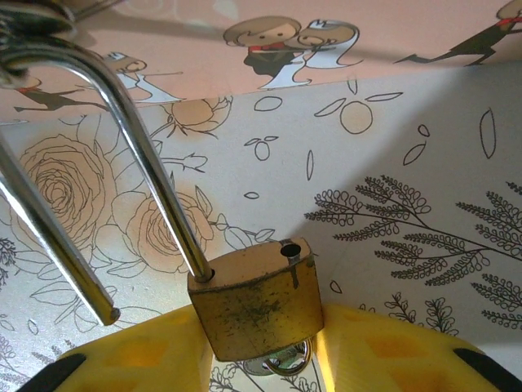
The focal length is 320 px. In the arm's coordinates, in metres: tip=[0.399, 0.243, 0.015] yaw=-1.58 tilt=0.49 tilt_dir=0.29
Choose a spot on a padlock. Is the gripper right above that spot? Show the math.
Padlock: pixel (258, 308)
Spot straight below the gripper: (267, 317)
Offset right in the picture ≈ 0.000 m
Offset up in the picture ≈ 0.008 m
Picture right, in the arm's axes = (cos(yaw), sin(yaw)) = (cos(-1.58), sin(-1.58)) = (-0.009, -1.000)
Picture up, in the arm's axes = (-sin(yaw), cos(yaw)) = (1.000, -0.009)
Move = offset right * picture right + offset up * picture up = 0.000 * (-0.009, -1.000) + 0.008 * (1.000, -0.009) = (0.008, 0.000) m
New position = tip + move = (0.399, 0.243) + (0.008, 0.000) = (0.407, 0.243) m
Length of the move = sqrt(0.008^2 + 0.000^2) = 0.008 m
Lined up (within 0.02 m)? 0.008 < 0.02, so yes
